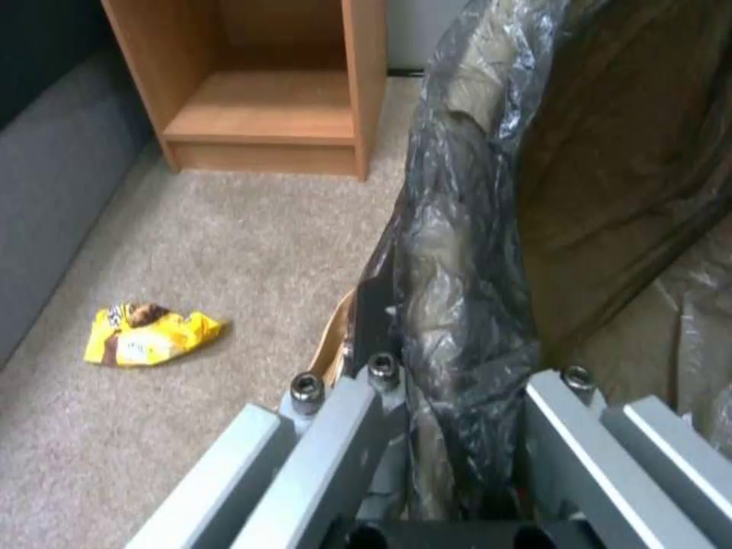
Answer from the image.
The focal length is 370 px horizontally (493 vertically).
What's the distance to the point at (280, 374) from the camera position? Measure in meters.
Approximately 0.478 m
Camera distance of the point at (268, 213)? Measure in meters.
Approximately 0.649 m
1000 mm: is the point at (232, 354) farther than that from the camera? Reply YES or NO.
NO
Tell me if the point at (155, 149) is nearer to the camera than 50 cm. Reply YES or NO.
NO
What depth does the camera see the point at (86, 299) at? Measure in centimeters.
Approximately 57.2 cm
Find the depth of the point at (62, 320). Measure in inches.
Approximately 21.7 in
